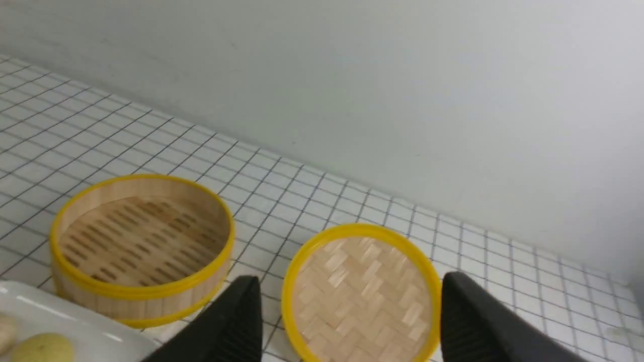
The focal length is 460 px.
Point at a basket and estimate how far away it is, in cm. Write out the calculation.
Pixel: (142, 238)
Opposite edges: (60, 211), (222, 280)
Span in the image = sqrt((222 - 60)^2 + (280 - 211)^2) = 176 px
Real span: about 22.5 cm
Distance = focal length * real span / span in the image = 460 * 22.5 / 176 = 58.8 cm
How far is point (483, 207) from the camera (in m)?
0.862
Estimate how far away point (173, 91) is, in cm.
93.4
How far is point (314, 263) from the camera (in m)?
0.619
